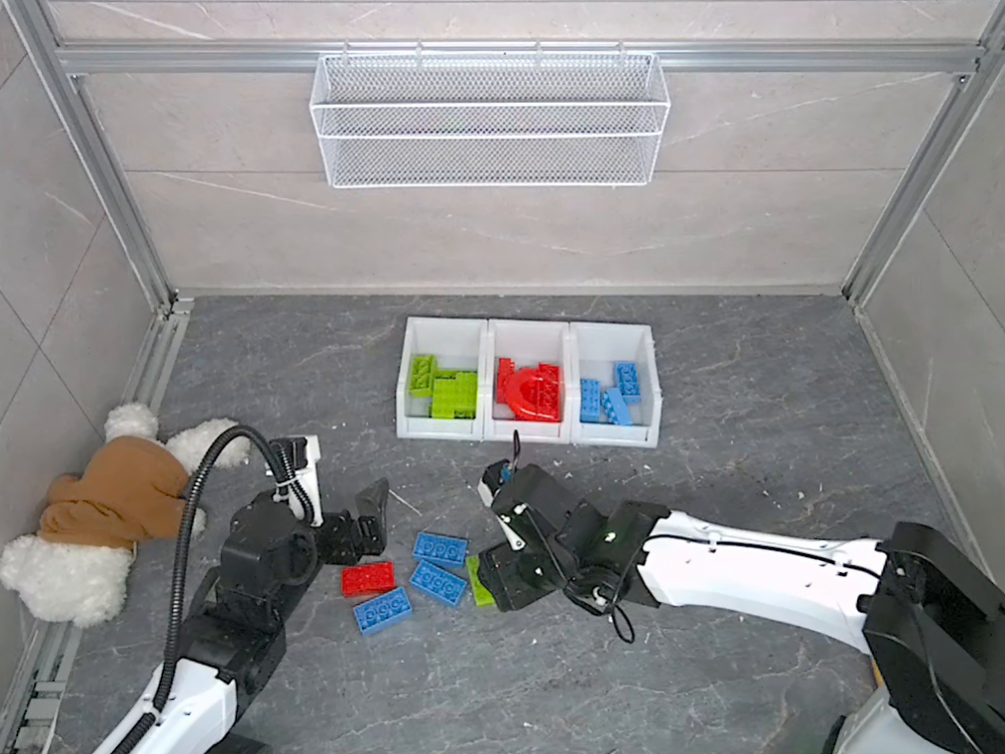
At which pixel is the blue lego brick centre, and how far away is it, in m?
(432, 580), 0.892 m
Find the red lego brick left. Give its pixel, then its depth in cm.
(358, 579), 89.3 cm
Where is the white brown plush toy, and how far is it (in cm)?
(120, 503), 88.7 cm
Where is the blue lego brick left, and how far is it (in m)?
(373, 616), 0.872 m
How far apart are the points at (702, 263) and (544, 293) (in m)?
0.271
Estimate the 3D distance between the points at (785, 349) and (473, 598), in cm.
64.7
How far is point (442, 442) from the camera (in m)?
1.043
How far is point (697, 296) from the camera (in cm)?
123.0
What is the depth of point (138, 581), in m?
0.918
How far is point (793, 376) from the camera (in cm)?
112.5
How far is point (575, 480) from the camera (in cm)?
100.6
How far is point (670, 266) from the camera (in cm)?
123.7
